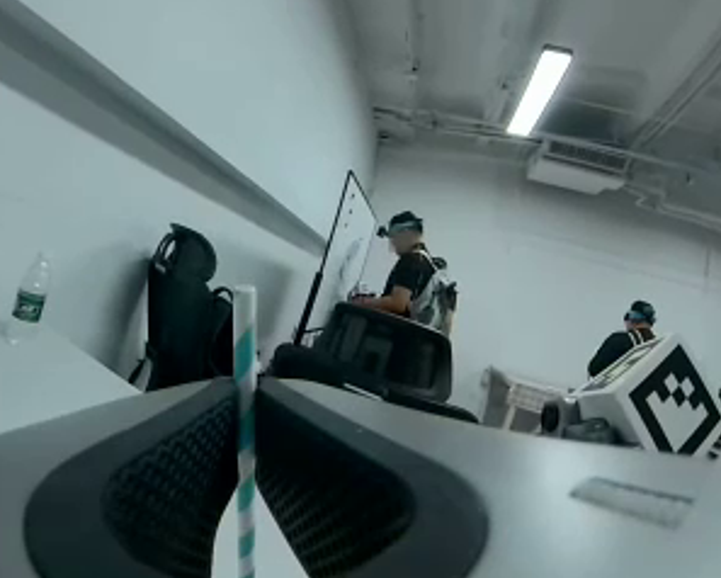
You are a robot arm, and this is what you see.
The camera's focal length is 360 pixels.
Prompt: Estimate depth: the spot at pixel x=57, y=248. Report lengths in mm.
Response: approx. 864 millimeters

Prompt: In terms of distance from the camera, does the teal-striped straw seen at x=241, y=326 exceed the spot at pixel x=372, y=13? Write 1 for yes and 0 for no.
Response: 0

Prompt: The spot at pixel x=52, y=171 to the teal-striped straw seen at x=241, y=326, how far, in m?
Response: approx. 1.103 meters

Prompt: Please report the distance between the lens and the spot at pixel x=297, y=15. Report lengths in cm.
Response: approx. 164.5 centimeters

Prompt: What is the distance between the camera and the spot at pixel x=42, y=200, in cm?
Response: approx. 75.6 centimeters

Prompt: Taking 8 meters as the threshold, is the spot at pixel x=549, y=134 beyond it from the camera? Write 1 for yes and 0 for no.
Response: 0

